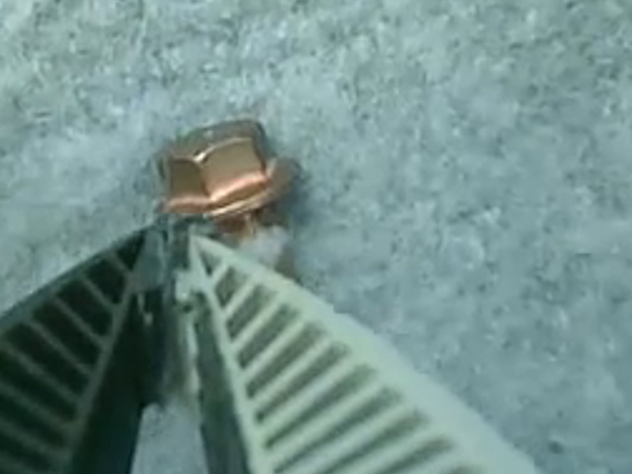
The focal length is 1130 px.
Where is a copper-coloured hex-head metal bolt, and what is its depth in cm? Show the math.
Pixel: (221, 174)
Opposite edges: (163, 151), (284, 192)
Span in the image = √((284 − 163)² + (192 − 151)²) = 128 px
Actual span ≈ 1.7 cm
Depth = focal length × actual span ÷ span in the image = 1130 × 1.7 ÷ 128 = 15.0 cm
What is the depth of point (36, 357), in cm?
11.1
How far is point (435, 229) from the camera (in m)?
0.16
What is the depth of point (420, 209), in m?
0.16
